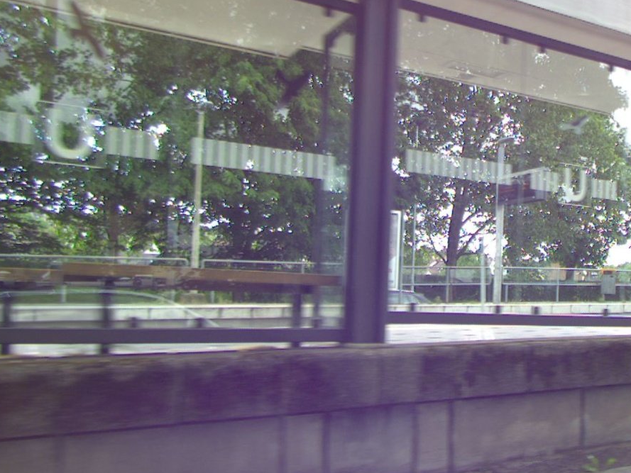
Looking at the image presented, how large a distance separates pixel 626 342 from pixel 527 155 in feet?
80.6

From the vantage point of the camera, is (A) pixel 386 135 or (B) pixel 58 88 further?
(B) pixel 58 88

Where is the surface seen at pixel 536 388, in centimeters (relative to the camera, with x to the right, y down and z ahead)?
(161, 107, 491)

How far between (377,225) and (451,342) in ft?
3.07

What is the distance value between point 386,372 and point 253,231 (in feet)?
83.7

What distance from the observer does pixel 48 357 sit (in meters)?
3.96

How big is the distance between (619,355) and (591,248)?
48221mm

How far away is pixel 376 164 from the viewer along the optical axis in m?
4.63

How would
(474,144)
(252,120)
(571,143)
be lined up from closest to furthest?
1. (252,120)
2. (571,143)
3. (474,144)

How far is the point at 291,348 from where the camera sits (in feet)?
14.0

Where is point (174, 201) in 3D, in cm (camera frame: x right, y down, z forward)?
(-538, -128, 2859)

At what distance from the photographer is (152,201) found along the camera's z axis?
2358 centimetres

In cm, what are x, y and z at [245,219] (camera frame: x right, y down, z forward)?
(-266, -62, 2849)

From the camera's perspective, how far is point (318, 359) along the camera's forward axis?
4.20 m

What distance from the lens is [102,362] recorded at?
3790 mm

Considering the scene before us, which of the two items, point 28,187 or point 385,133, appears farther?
point 28,187

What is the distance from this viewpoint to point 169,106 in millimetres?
23165

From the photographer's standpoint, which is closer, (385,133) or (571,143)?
(385,133)

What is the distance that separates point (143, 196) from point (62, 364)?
72.6ft

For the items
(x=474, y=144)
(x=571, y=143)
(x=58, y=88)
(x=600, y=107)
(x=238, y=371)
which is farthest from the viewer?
(x=474, y=144)

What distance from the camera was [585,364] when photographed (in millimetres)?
5002

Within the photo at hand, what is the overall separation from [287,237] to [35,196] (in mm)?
10927

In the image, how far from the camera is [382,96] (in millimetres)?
4664
